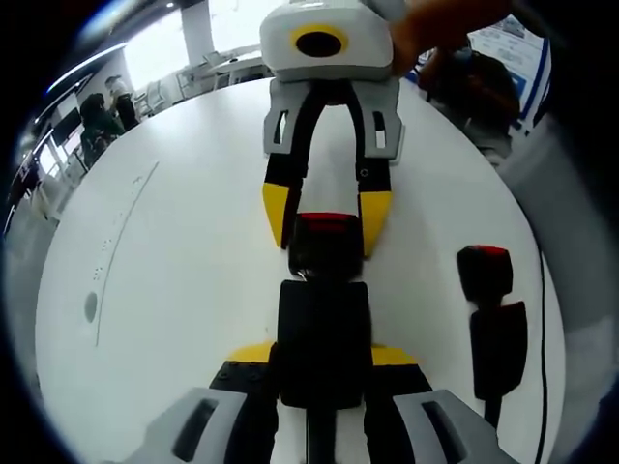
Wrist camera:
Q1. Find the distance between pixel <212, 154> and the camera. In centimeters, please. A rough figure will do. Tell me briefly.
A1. The distance between the lens and pixel <212, 154> is 23 cm.

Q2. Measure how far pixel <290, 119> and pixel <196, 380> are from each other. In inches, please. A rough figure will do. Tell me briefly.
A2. Pixel <290, 119> and pixel <196, 380> are 8 in apart.

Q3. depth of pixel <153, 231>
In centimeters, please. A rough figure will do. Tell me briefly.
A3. Pixel <153, 231> appears at a camera distance of 17 cm.

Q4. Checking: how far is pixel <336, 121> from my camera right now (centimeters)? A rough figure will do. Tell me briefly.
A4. The z-distance from the camera to pixel <336, 121> is 27 cm.

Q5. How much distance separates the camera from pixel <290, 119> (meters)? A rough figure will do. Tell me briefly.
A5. The camera sees pixel <290, 119> at a depth of 0.12 m.

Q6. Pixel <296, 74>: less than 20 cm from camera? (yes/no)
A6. yes

